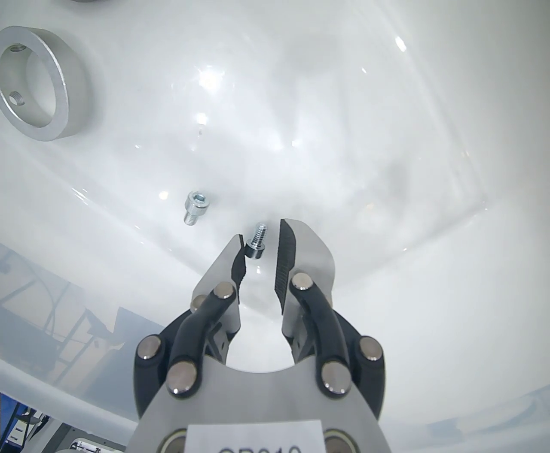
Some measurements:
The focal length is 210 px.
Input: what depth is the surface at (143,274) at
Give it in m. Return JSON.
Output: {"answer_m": 0.183}
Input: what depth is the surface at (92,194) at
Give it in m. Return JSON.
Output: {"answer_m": 0.143}
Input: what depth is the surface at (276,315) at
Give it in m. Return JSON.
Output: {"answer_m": 0.200}
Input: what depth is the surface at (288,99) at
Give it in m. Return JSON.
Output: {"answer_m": 0.099}
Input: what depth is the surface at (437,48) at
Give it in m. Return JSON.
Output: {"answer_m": 0.082}
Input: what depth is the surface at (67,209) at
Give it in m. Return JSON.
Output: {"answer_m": 0.153}
